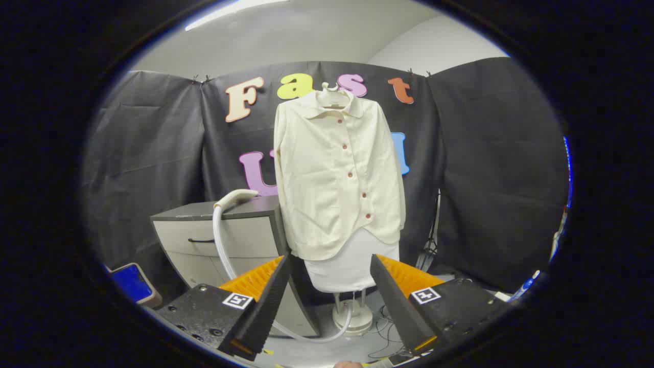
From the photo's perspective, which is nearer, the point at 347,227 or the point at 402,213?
the point at 347,227

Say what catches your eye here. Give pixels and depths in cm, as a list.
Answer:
- cream shirt [337,174]: 50.1 cm
- white stand [357,312]: 70.7 cm
- grey cabinet [225,235]: 38.9 cm

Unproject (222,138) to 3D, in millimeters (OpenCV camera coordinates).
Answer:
(-638, -354, 791)

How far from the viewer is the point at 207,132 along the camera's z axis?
2.412 ft

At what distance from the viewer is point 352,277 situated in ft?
1.558

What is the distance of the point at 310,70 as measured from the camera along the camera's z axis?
2.630 ft

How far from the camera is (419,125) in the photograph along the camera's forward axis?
3.036 feet

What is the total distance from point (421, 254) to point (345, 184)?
130.7cm

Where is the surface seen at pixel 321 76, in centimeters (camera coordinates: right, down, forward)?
(-6.2, -83.0, 82.2)

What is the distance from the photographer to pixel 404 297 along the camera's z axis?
0.228ft

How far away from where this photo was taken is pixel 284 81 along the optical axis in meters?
0.790

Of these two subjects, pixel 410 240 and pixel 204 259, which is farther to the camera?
pixel 410 240

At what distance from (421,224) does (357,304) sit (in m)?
0.751

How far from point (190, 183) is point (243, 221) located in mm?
584

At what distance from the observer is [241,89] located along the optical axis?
0.745m

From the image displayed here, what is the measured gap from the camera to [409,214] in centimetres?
100.0

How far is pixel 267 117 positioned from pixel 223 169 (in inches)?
16.81

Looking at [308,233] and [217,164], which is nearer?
[308,233]
